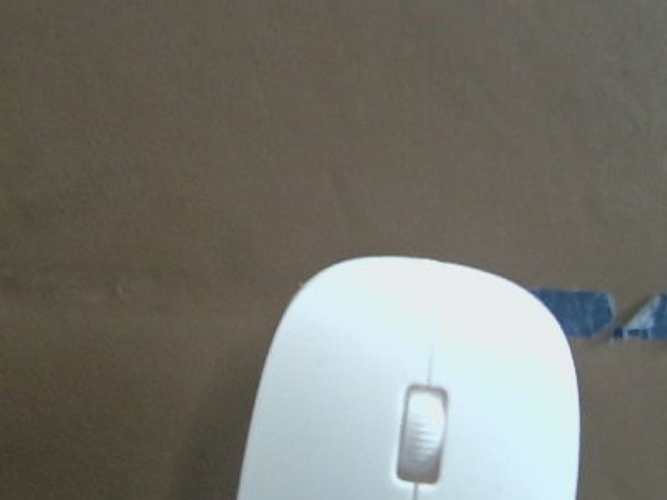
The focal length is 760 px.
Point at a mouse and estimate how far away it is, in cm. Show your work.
Location: (408, 474)
Edges: (248, 435), (579, 435)
Apparent size = 579 - 248 = 331 px
Physical size: about 5.2 cm
Distance = focal length * physical size / apparent size = 760 * 5.2 / 331 = 11.9 cm
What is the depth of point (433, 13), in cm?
15.3
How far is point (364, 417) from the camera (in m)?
0.119
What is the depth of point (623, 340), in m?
0.162
